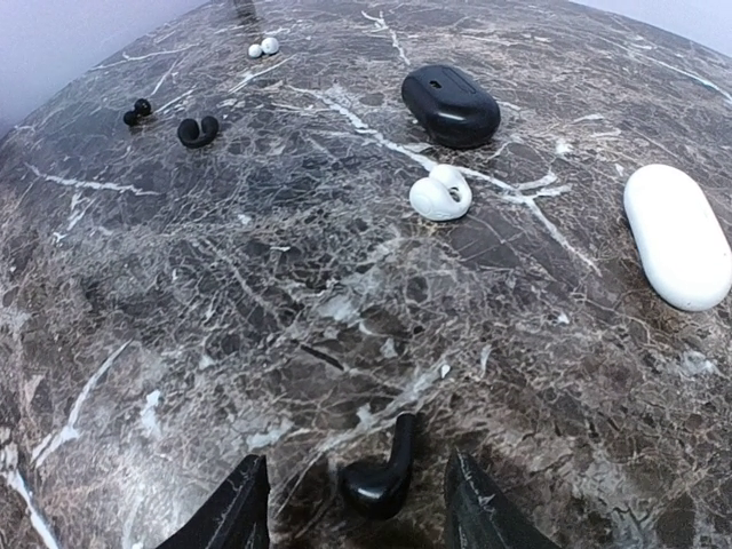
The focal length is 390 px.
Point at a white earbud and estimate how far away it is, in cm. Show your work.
Location: (430, 199)
Edges: (427, 178), (459, 218)
Span in pixels = √((459 - 427)² + (218 - 178)²) = 51 px
Real span ≈ 2.0 cm
Distance from the camera = focal length × real span / span in pixels = 390 × 2.0 / 51 = 15.3 cm
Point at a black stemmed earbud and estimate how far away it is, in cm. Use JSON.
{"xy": [191, 137], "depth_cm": 22.0}
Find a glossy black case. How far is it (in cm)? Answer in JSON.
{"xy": [459, 113], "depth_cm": 16.5}
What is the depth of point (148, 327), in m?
0.145
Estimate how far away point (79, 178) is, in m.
0.242
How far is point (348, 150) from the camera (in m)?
0.192
